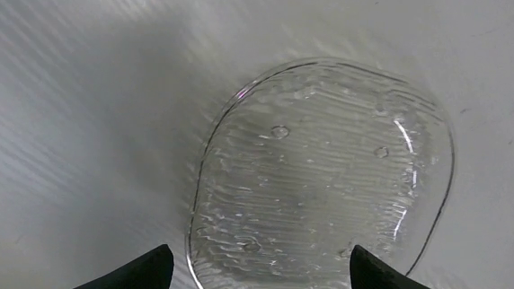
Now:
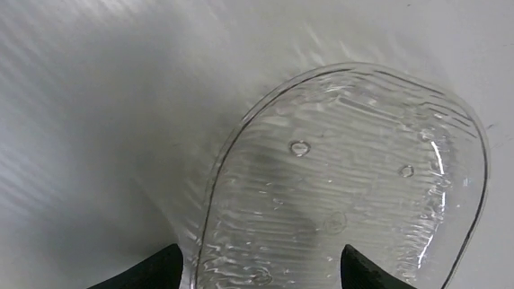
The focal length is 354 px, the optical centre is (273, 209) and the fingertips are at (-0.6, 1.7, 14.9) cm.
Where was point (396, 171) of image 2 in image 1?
[372, 152]
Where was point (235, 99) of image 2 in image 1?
[220, 88]
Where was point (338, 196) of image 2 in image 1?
[318, 174]
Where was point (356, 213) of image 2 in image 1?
[336, 190]
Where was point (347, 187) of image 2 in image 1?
[326, 166]
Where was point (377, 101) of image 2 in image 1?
[350, 90]
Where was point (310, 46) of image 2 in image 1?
[287, 42]
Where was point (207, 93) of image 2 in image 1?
[194, 84]
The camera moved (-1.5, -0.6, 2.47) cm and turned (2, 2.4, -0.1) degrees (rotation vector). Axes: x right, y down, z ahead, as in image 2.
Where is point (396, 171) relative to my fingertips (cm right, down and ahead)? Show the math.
In image 1: (372, 152)
Lens distortion: small
Corrected for the turn = (372, 152) rotated by (-2, -2.4, 0.1) degrees = (356, 165)
Disparity in x = 356 - 396 = -40 px
Pixels from centre = 356 - 273 = 83 px
Depth = (focal length * move right - pixels from centre * move ahead) / disparity = (354 * (-1.5) - 83 * 2.47) / (-40) = (-531 - 205.01) / (-40) = -736.01 / (-40) = 18.4 cm
Right of the camera = (x - centre x) * depth / focal length = (396 - 273) * 18.4 / 354 = 6.4 cm
Down from the camera = (y - centre y) * depth / focal length = (171 - 209) * 18.4 / 354 = -2.0 cm
Offset = (right, down, depth) - fingertips = (6.4, -2.0, 18.4) - (-0.6, 1.7, 14.9) = (7.0, -3.7, 3.5) cm
Between the fingers? no
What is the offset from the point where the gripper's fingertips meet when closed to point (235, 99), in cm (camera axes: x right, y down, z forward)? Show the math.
In image 1: (220, 88)
Lens distortion: small
Corrected for the turn = (220, 88) rotated by (-2, -2.4, 0.1) degrees = (206, 101)
Disparity in x = 206 - 235 = -29 px
Pixels from centre = 206 - 273 = -67 px
Depth = (focal length * move right - pixels from centre * move ahead) / disparity = (354 * (-1.5) - (-67) * 2.47) / (-29) = (-531 - (-165.49)) / (-29) = -365.51 / (-29) = 12.6 cm
Right of the camera = (x - centre x) * depth / focal length = (235 - 273) * 12.6 / 354 = -1.4 cm
Down from the camera = (y - centre y) * depth / focal length = (99 - 209) * 12.6 / 354 = -3.9 cm
Offset = (right, down, depth) - fingertips = (-1.4, -3.9, 12.6) - (-0.6, 1.7, 14.9) = (-0.8, -5.6, -2.3) cm
Between the fingers? no
